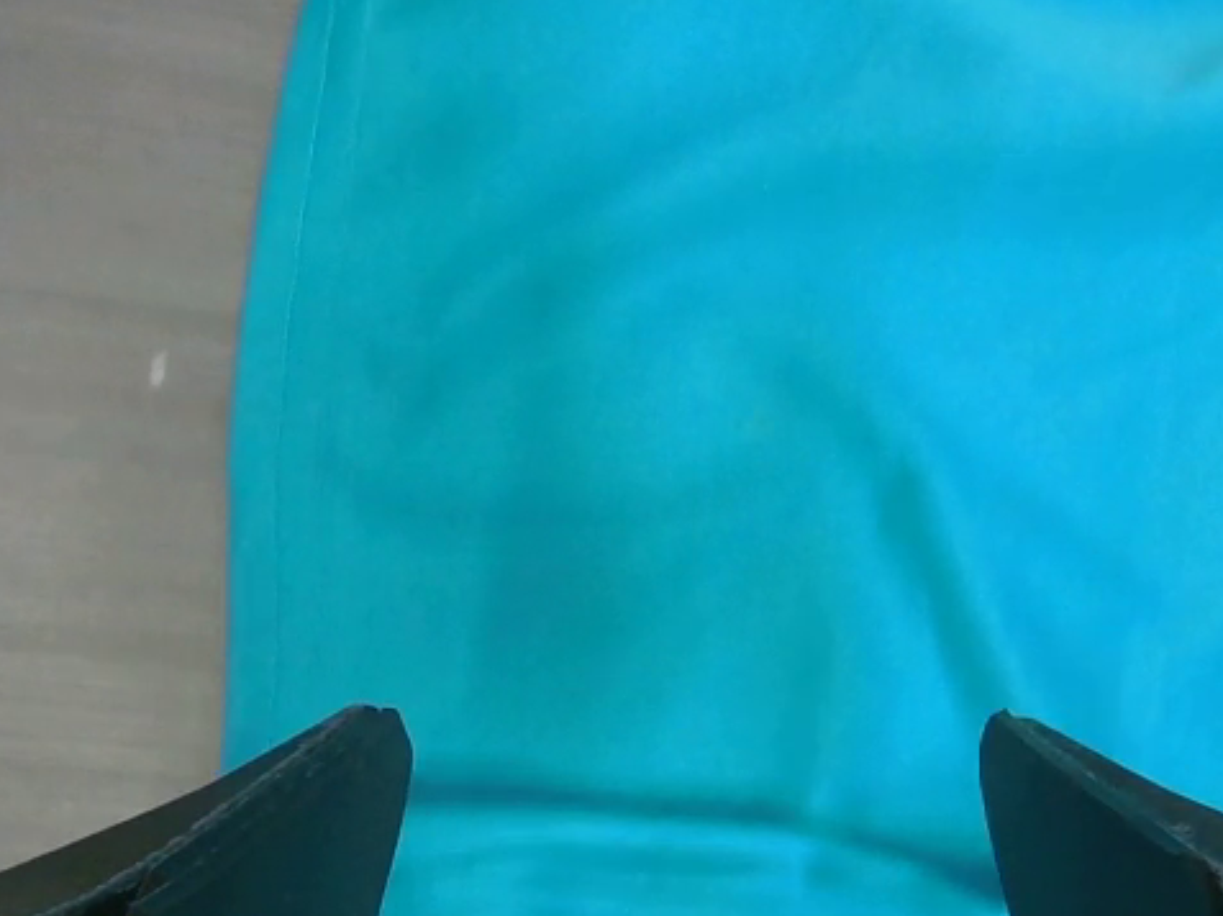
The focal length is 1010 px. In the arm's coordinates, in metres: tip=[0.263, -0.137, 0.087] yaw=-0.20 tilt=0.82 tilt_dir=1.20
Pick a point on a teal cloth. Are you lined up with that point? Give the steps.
Teal cloth: at (767, 386)
Going straight down, the gripper lands at: (635, 672)
Error right in the picture: about 0.026 m
Error up in the picture: about 0.061 m
Picture right, in the arm's axes = (cos(yaw), sin(yaw)) = (cos(-0.20), sin(-0.20)) = (0.980, -0.199)
Picture up, in the arm's axes = (-sin(yaw), cos(yaw)) = (0.199, 0.980)
Move = error right * picture right + error up * picture up = 0.026 * (0.980, -0.199) + 0.061 * (0.199, 0.980) = (0.038, 0.055) m
New position = tip + move = (0.263, -0.137) + (0.038, 0.055) = (0.301, -0.082) m
Distance to move = sqrt(0.038^2 + 0.055^2) = 0.067 m
Lined up (within 0.02 m)? 0.067 >= 0.02, so no
